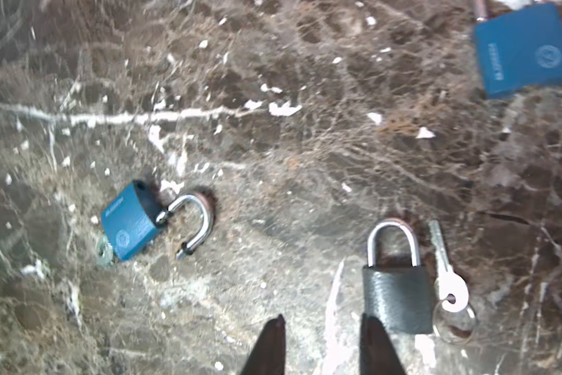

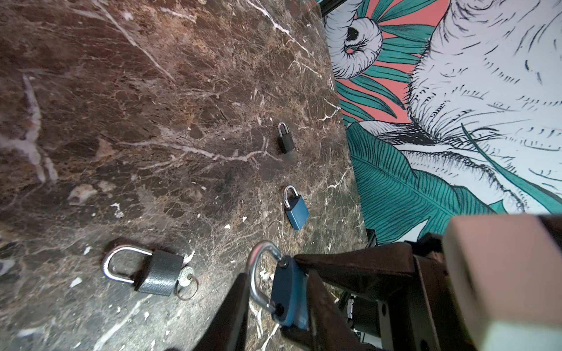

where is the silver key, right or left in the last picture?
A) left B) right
A) left

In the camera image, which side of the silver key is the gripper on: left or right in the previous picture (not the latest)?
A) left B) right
A) left

